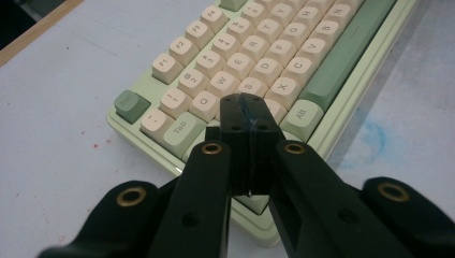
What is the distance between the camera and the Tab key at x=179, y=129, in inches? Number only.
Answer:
5.6
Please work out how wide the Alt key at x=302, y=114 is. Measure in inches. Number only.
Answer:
0.6
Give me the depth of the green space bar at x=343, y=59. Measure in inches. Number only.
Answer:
5.7
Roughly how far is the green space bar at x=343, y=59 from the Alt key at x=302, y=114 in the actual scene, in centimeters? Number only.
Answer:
4.9
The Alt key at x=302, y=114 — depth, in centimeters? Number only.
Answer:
13.2
